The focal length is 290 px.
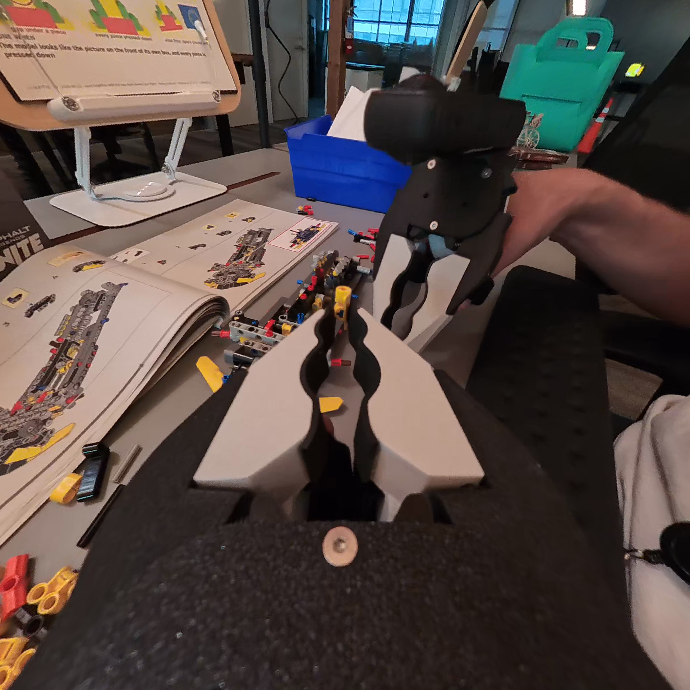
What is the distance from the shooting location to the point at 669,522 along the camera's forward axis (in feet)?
0.57

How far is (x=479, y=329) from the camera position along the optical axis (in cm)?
30.4

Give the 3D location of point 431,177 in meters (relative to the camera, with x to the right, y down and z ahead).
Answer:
(0.062, -0.119, 0.205)

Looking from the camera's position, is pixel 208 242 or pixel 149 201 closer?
pixel 208 242

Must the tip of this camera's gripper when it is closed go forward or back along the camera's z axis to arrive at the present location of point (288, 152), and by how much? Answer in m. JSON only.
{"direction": "forward", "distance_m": 0.613}

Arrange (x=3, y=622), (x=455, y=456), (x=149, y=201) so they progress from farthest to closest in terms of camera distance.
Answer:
(x=149, y=201) → (x=3, y=622) → (x=455, y=456)

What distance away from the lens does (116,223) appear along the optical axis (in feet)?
1.33

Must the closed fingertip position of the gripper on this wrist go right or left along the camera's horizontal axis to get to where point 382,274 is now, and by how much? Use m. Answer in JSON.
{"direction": "right", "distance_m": 0.031}

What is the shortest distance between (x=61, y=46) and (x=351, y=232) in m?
0.36

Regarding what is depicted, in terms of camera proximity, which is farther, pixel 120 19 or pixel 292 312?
pixel 120 19

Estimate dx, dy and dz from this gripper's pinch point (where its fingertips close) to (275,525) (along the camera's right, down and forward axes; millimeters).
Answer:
(-13, 47, -100)

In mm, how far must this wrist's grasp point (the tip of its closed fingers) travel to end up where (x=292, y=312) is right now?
101

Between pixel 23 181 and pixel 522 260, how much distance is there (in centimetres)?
256.6

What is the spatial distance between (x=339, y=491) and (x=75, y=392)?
7.84 inches

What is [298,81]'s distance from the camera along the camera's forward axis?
4.70 m

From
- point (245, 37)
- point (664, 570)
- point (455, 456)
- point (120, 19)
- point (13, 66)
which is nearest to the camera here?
point (455, 456)

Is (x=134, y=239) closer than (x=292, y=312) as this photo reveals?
No

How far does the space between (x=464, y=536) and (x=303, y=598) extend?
0.094ft

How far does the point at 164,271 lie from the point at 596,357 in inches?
17.39

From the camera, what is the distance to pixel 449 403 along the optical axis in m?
0.08

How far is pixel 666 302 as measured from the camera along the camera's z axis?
27.4 centimetres

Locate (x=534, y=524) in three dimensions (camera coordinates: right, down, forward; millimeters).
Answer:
(37, 35, 56)

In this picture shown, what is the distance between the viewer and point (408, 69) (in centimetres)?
496.8

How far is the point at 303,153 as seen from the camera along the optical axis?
0.48m

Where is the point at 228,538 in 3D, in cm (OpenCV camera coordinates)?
(-2.0, 3.4, 5.0)

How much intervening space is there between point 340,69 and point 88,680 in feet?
16.31

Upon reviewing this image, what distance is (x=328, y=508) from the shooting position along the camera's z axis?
17.7cm
